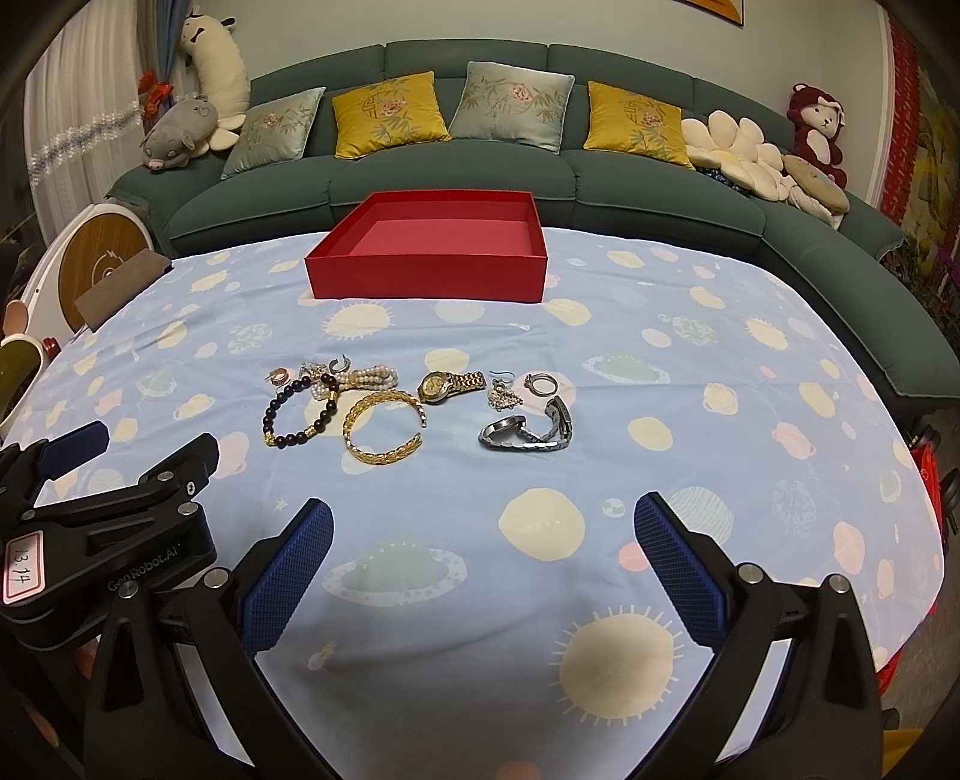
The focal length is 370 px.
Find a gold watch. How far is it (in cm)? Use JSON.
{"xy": [448, 383], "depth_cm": 25.7}
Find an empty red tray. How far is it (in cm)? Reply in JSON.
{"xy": [430, 273], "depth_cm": 33.5}
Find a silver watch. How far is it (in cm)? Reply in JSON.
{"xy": [530, 426], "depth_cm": 24.6}
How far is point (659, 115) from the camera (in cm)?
101.6
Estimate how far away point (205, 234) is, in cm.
92.2
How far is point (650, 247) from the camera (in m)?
0.474
